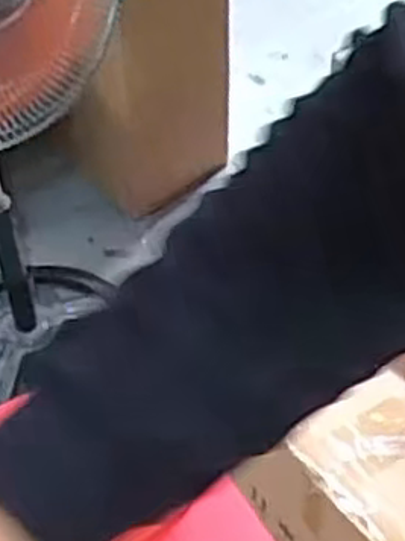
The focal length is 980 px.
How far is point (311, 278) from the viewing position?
34.6 cm

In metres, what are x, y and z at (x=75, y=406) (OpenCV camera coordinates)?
(-0.043, 0.046, 0.328)

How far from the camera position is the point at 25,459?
325 mm

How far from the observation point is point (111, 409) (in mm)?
331

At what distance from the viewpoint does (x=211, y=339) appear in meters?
0.337

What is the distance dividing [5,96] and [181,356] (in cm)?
89.7

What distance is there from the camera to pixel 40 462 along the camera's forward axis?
32.4 centimetres

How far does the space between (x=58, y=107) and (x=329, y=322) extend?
92.5 cm

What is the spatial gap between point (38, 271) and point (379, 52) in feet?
4.734

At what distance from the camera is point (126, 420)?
332 mm

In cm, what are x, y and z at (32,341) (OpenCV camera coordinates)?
(-28.7, 11.9, 164.6)

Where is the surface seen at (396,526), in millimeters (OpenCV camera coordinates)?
(174, 230, 882)

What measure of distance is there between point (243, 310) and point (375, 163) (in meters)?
0.067

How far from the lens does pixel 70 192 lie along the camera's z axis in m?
1.882

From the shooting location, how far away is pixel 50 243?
5.866 ft

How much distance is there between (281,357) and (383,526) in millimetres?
588

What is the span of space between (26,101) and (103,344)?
906 millimetres

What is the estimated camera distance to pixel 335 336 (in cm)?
36.2
